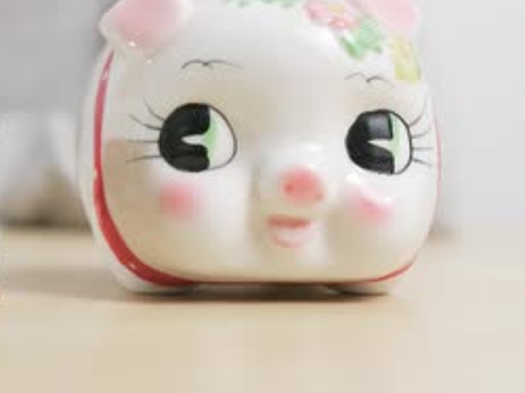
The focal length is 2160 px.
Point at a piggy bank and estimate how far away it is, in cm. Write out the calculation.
Location: (261, 135)
Endpoints: (80, 143), (433, 127)
Apparent size = √((433 − 80)² + (143 − 127)²) = 353 px
Actual size ≈ 8.4 cm
Depth = focal length × actual size ÷ apparent size = 2160 × 8.4 ÷ 353 = 51.4 cm
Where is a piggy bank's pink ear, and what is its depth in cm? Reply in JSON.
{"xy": [148, 17], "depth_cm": 51.5}
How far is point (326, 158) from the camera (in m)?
0.511
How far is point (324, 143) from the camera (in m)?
0.512
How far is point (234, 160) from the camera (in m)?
0.516
